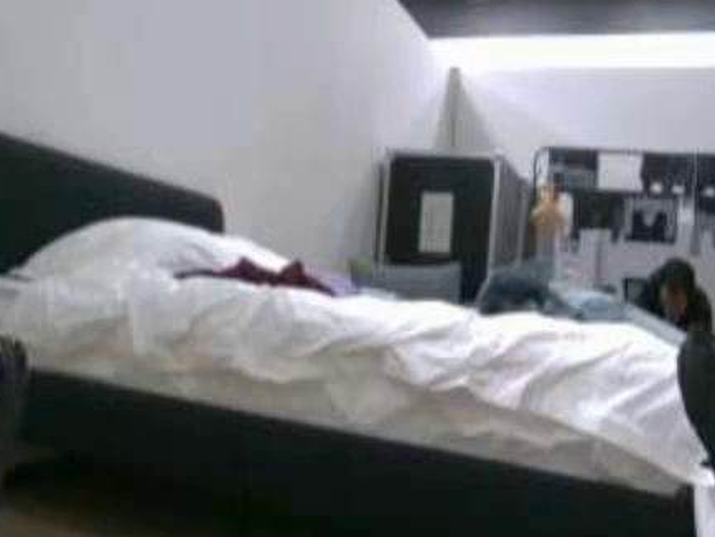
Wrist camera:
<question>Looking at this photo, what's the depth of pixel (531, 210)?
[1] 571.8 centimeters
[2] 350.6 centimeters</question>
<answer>[1] 571.8 centimeters</answer>
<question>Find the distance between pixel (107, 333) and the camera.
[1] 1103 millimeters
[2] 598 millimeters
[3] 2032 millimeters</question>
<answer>[3] 2032 millimeters</answer>
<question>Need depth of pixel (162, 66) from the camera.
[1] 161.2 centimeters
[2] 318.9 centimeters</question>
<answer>[2] 318.9 centimeters</answer>
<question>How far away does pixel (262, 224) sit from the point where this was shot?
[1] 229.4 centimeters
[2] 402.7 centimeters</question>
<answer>[2] 402.7 centimeters</answer>
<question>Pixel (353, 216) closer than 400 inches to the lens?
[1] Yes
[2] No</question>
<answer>[1] Yes</answer>
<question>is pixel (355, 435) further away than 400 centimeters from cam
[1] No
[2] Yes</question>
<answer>[1] No</answer>
